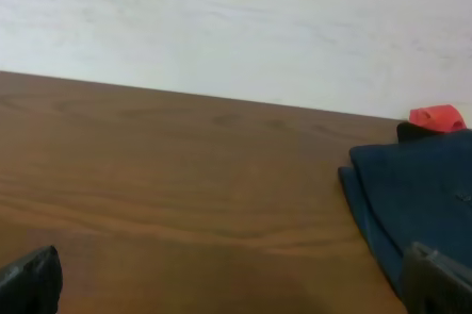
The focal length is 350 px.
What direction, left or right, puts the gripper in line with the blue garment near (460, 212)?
right
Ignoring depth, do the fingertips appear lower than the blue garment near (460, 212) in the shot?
yes
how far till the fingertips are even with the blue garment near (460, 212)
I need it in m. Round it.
0.22
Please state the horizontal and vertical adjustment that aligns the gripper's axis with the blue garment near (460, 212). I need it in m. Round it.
right: 0.23, then down: 0.13
